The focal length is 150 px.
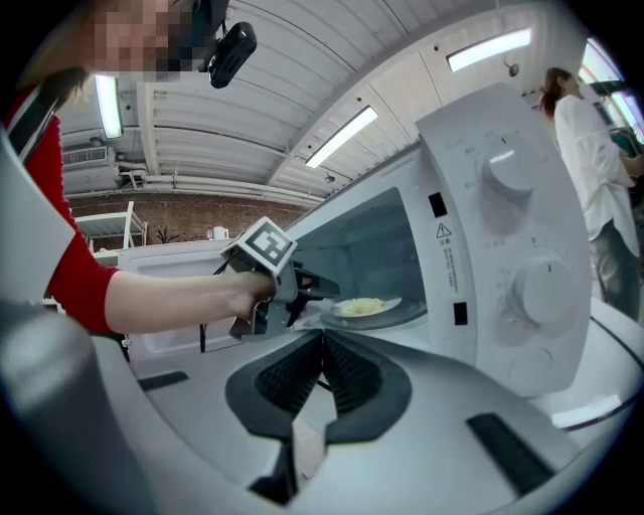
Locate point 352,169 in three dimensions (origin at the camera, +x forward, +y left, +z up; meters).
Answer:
(2.744, -0.589, 1.695)

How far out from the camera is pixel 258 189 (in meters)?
2.324

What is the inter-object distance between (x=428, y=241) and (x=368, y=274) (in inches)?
13.34

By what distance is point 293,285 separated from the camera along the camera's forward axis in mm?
195

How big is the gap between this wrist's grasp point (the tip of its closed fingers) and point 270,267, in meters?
0.097

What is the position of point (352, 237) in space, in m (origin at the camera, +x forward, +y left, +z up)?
(0.430, -0.086, 0.049)

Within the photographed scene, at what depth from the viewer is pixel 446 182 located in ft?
0.266

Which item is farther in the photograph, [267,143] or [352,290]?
[267,143]

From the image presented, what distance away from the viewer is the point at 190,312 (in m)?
0.137

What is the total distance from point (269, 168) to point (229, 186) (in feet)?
2.313

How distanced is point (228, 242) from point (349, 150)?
266.6 cm

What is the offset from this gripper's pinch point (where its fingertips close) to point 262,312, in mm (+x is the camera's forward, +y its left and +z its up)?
(69, 69, -19)

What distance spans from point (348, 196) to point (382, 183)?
4.6cm

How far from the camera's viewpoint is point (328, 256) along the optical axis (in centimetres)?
41.6

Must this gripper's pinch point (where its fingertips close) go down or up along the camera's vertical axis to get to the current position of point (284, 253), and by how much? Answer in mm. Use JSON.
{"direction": "up", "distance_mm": 54}

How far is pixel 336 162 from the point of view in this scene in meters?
2.462

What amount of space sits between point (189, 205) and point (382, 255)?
8.799 feet

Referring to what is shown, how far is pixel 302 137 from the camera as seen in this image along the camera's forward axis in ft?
5.354

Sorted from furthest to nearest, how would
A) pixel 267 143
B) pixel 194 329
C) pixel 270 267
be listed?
pixel 267 143, pixel 194 329, pixel 270 267

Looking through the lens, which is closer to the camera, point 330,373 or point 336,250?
point 330,373

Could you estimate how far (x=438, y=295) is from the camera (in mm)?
113

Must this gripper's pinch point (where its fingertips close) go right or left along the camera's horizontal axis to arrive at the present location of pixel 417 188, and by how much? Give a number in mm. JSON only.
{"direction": "right", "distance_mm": 92}

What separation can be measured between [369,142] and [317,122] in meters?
1.068

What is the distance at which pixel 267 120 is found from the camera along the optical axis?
1400 mm

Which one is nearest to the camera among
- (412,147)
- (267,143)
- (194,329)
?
(412,147)

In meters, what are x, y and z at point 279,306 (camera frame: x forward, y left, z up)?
(0.187, 0.057, -0.067)
